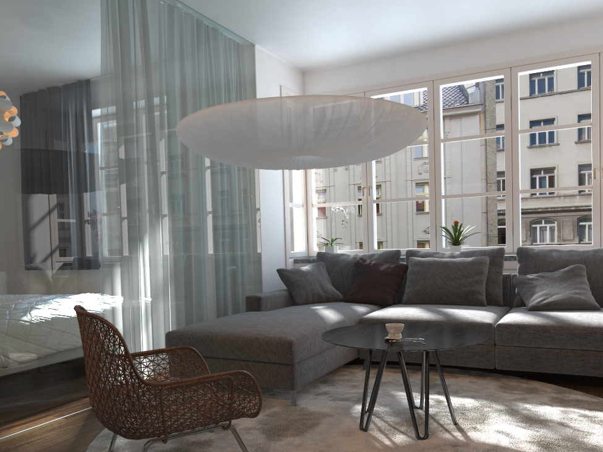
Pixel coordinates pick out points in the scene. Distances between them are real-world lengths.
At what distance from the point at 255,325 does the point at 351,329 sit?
752 millimetres

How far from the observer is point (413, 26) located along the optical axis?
484 cm

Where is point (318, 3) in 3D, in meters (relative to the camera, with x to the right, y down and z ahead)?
(0.13, -1.69, 4.32)

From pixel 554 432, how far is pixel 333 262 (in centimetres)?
272

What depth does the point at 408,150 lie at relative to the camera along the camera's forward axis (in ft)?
206

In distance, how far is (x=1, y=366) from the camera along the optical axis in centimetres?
276

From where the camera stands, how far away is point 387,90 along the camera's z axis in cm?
552

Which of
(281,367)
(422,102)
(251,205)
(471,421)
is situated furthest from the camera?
(422,102)

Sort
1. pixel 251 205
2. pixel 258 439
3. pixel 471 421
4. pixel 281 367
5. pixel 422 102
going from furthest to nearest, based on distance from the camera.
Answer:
1. pixel 422 102
2. pixel 251 205
3. pixel 281 367
4. pixel 471 421
5. pixel 258 439

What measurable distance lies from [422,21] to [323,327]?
2788 mm

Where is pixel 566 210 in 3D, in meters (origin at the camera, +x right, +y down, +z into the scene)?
(25.86, -1.45, 54.05)

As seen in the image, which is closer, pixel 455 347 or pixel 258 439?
pixel 455 347

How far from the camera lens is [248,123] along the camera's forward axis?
271cm

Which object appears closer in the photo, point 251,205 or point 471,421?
point 471,421

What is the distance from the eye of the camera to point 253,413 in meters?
2.28

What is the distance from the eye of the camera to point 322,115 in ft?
8.68

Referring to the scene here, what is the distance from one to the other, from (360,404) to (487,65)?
3434 mm

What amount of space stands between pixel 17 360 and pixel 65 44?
1.81m

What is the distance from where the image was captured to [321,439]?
255 centimetres

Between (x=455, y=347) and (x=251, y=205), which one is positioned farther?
(x=251, y=205)

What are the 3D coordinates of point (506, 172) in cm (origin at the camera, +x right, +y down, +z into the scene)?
(184, -48, 499)

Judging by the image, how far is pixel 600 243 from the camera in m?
4.64

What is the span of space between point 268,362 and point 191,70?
2.35m
